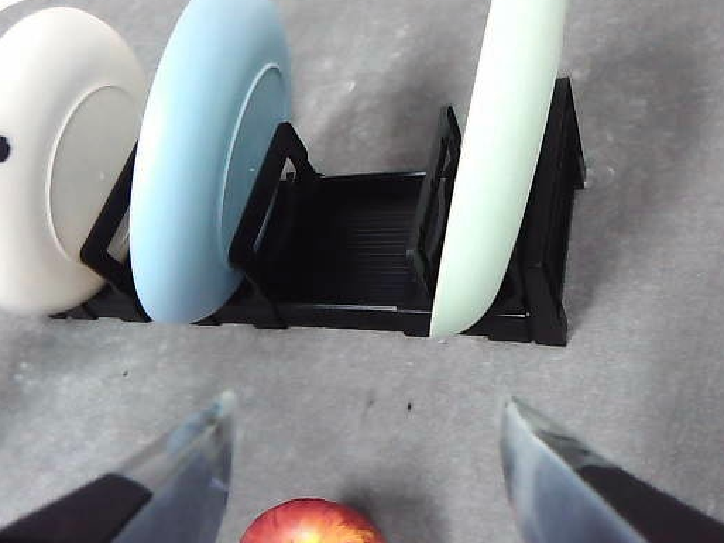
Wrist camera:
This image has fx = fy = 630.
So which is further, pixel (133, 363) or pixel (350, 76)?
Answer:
pixel (350, 76)
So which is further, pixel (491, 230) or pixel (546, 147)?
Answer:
pixel (546, 147)
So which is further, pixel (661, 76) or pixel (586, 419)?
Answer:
pixel (661, 76)
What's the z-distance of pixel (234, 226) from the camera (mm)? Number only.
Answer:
368
